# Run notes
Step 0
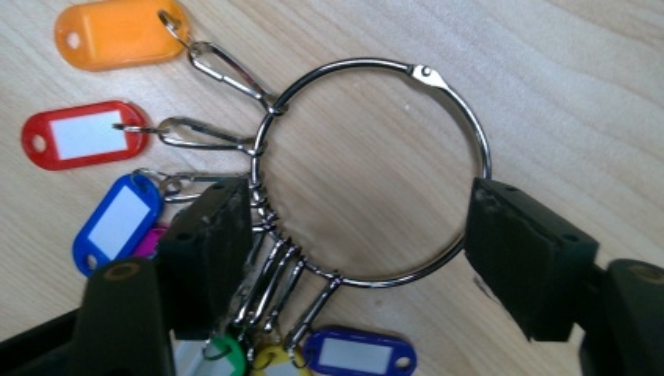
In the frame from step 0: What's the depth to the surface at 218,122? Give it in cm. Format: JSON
{"value_cm": 12.5}
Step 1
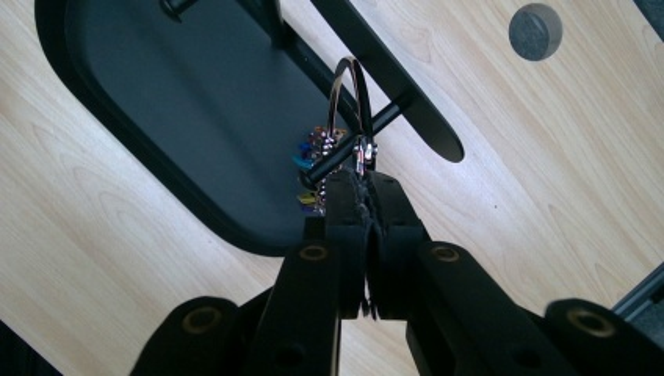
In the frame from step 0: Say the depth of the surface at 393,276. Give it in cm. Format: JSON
{"value_cm": 13.6}
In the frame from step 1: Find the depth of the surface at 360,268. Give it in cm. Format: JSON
{"value_cm": 8.3}
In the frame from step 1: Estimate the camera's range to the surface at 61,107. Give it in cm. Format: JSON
{"value_cm": 28.1}
